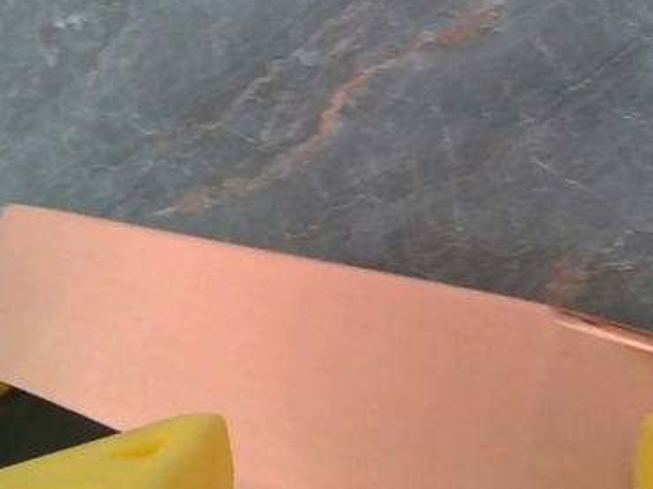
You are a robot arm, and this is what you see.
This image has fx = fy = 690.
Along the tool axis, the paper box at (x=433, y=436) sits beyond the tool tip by 0.009 m.
